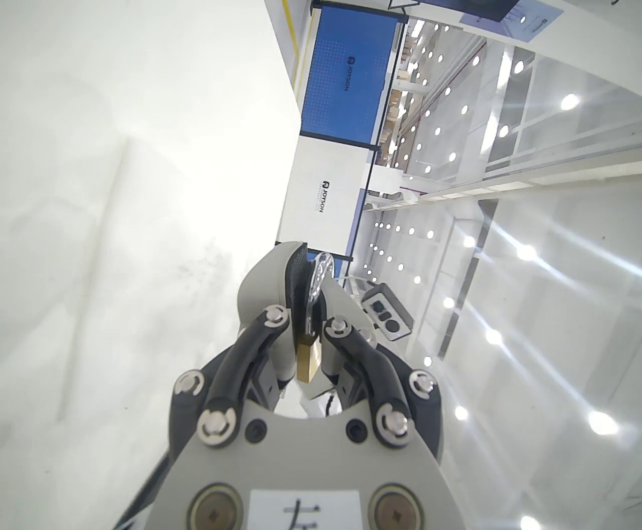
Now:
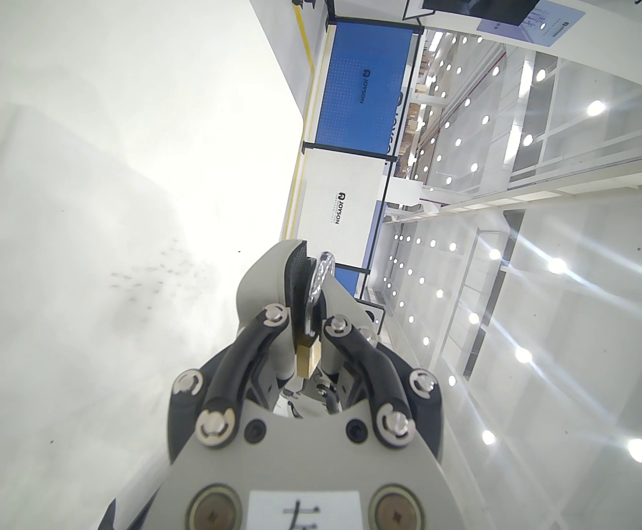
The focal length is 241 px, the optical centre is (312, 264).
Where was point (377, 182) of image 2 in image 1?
[360, 171]
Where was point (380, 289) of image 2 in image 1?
[361, 276]
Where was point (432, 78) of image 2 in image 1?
[414, 65]
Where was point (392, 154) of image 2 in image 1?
[375, 144]
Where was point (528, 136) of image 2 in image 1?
[505, 127]
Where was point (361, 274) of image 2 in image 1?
[344, 261]
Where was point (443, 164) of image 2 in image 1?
[423, 153]
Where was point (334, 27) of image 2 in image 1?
[319, 11]
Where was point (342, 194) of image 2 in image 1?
[326, 183]
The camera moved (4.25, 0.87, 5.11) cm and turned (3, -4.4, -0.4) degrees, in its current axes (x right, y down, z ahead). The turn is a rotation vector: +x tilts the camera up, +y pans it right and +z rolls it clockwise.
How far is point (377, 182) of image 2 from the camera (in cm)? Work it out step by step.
Match in image 1: (360, 171)
Lens distortion: small
With the camera's turn undone = (360, 171) rotated by (-3, 4.4, 0.4) degrees = (379, 184)
Shift in x = 379 - 377 = 2 px, too small to triangulate
Depth: about 291.1 cm
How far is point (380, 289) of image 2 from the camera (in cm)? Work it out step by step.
Match in image 1: (361, 276)
Lens distortion: small
With the camera's turn undone = (361, 276) rotated by (-3, 4.4, 0.4) degrees = (381, 289)
Shift in x = 381 - 380 = 1 px, too small to triangulate
Depth: about 860.0 cm
